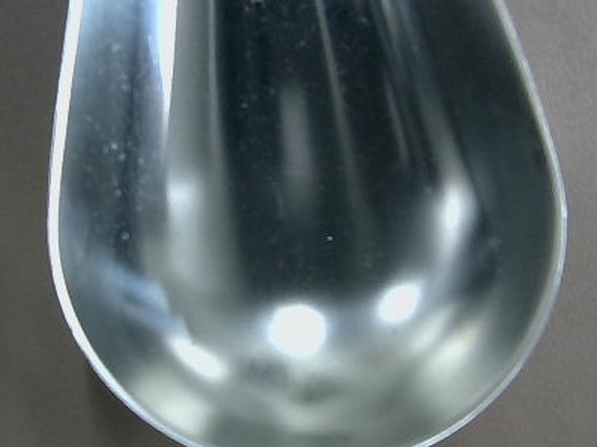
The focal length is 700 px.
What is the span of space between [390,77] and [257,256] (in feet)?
0.173

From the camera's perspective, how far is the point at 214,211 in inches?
6.29

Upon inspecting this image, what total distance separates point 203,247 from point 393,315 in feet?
0.150

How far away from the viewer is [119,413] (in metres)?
0.173

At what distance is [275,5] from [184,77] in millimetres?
29

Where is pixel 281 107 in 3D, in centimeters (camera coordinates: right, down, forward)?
(-0.4, -2.7, 16.7)

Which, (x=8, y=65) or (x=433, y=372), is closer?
(x=433, y=372)

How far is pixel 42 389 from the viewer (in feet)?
0.563

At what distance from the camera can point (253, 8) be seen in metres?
0.169

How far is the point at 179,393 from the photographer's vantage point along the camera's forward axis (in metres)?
0.138

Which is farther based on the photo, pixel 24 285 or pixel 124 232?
pixel 24 285

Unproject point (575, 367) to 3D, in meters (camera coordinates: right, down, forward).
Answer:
(0.070, 0.037, 0.180)

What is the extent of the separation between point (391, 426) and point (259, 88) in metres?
0.083

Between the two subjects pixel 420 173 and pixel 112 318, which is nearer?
pixel 112 318

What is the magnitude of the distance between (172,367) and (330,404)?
0.111 ft

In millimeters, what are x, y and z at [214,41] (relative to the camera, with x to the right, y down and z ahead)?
(-20, -43, 166)

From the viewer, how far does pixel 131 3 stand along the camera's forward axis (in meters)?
0.156

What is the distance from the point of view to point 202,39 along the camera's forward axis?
0.541 feet

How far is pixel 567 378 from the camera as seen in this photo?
0.180 m

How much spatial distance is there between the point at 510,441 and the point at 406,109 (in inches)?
3.47

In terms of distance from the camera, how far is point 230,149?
0.164m
